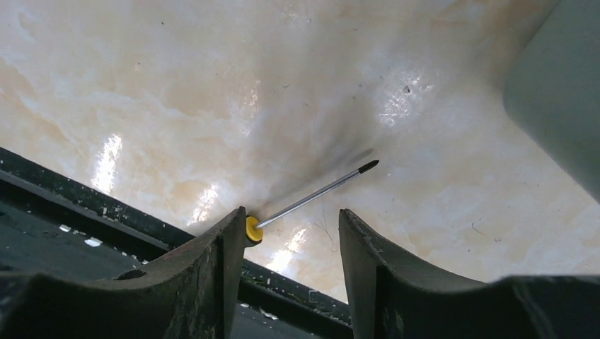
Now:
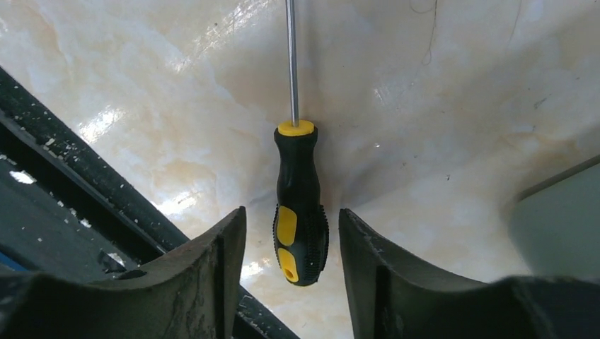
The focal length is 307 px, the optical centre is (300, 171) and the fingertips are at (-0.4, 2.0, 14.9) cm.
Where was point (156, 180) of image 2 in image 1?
[172, 207]
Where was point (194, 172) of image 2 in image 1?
[193, 189]
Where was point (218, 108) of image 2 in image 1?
[179, 127]
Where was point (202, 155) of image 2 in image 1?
[190, 171]
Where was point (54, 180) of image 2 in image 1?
[116, 238]
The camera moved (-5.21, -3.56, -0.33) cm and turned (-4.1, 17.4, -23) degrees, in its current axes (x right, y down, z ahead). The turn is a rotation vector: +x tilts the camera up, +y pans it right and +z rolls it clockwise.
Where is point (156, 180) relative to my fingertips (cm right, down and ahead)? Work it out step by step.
Match in image 1: (172, 207)
Lens distortion: small
Corrected for the turn = (172, 207) rotated by (4.1, -17.4, 23) degrees = (44, 106)
Parallax in x = 44 − 156 = -112 px
Pixels from centre = 44 − 300 = -256 px
Depth = (focal length × move right − pixels from centre × move ahead) ÷ parallax = (307 × (-5.21) − (-256) × (-0.33)) ÷ (-112) = (-1599.47 − 84.48) ÷ (-112) = -1683.95 ÷ (-112) = 15.0 cm
Right of the camera = (x − centre x) × depth ÷ focal length = (156 − 300) × 15.0 ÷ 307 = -7.0 cm
Down from the camera = (y − centre y) × depth ÷ focal length = (180 − 171) × 15.0 ÷ 307 = 0.4 cm
Offset = (right, down, depth) − fingertips = (-7.0, 0.4, 15.0) − (-0.4, 2.0, 14.9) = (-6.6, -1.6, 0.1) cm
Between the fingers? no
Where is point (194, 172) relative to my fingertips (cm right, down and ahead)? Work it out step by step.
Match in image 1: (193, 189)
Lens distortion: small
Corrected for the turn = (193, 189) rotated by (4.1, -17.4, 23) degrees = (81, 97)
Parallax in x = 81 − 194 = -113 px
Pixels from centre = 81 − 300 = -219 px
Depth = (focal length × move right − pixels from centre × move ahead) ÷ parallax = (307 × (-5.21) − (-219) × (-0.33)) ÷ (-113) = (-1599.47 − 72.27) ÷ (-113) = -1671.74 ÷ (-113) = 14.8 cm
Right of the camera = (x − centre x) × depth ÷ focal length = (194 − 300) × 14.8 ÷ 307 = -5.1 cm
Down from the camera = (y − centre y) × depth ÷ focal length = (172 − 171) × 14.8 ÷ 307 = 0.0 cm
Offset = (right, down, depth) − fingertips = (-5.1, 0.0, 14.8) − (-0.4, 2.0, 14.9) = (-4.7, -2.0, -0.1) cm
Between the fingers? maybe
